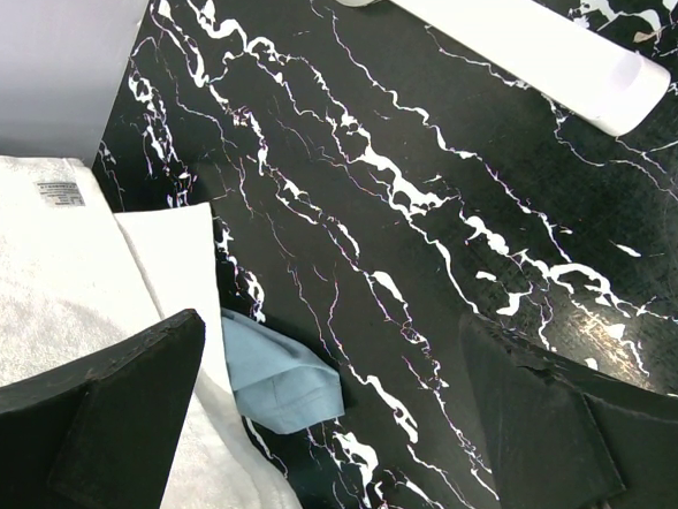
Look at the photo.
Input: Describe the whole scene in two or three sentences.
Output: A glossy black surface with white marble-like veins fills most of the view, with white fabric and a piece of blue cloth on the left. A long white tube-like object lies at the upper right, and a plain grey surface fills the top left corner. Two dark gripper fingers reach in from the bottom corners.
Input: If you measured straight from the black table at (427, 215) to the point at (519, 44) with a ruler, what would you get (centimetres)? Format: JSON
Output: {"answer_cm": 10.0}
Input: How far does the point at (624, 462) lie from the point of view of this shot (centimetres)? Format: JSON
Output: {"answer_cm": 6.6}
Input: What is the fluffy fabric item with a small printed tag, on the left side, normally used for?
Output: Drying or wiping things
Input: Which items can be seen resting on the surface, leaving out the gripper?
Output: White towel-like fabric, blue cloth, white tube-like object, grey panel or box
Input: For this image, is the small label at (62, 192) less than 90 cm away from the camera? Format: JSON
Output: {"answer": true}
Input: From the camera, how far is the point at (47, 54) (centimetres)? Format: JSON
Output: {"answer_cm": 38.7}
